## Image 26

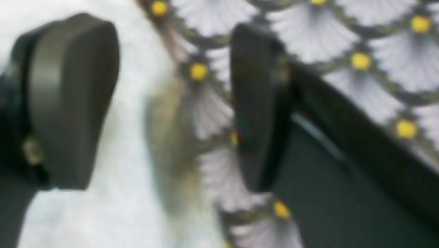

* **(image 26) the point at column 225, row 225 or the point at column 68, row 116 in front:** The point at column 68, row 116
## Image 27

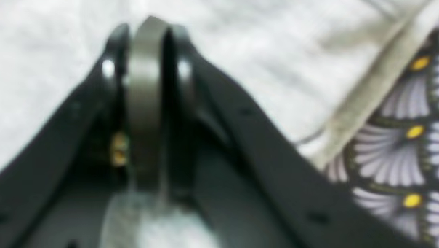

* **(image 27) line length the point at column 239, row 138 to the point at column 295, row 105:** 0.062 m
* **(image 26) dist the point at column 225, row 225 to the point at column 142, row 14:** 0.084 m
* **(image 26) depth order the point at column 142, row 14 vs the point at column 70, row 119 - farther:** The point at column 142, row 14
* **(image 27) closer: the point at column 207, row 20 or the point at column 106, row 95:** The point at column 106, row 95
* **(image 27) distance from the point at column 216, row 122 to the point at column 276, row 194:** 0.025 m
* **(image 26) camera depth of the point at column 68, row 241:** 0.142 m
